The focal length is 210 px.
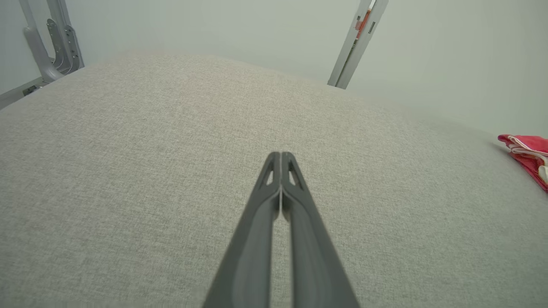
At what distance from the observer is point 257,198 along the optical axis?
77 mm

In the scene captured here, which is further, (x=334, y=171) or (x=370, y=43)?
(x=370, y=43)

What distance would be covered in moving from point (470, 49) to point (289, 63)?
0.61m

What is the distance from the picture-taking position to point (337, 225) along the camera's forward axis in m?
0.20

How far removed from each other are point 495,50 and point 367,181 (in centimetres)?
85.5

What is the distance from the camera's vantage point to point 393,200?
234mm

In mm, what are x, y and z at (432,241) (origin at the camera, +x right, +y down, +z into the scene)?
(163, 98, 209)

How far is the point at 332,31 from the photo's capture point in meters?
0.68

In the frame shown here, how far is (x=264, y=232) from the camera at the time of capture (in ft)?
0.22

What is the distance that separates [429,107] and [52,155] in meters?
1.05

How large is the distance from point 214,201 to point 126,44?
33.85 inches

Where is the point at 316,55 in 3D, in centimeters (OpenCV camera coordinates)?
(14.8, -32.0, 73.1)

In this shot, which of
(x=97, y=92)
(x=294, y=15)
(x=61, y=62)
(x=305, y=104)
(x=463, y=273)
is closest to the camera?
(x=463, y=273)

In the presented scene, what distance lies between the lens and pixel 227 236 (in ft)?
0.56

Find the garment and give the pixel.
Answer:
[528, 154]

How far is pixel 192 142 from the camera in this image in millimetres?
229

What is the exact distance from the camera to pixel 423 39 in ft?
2.20

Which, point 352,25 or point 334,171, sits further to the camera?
point 352,25
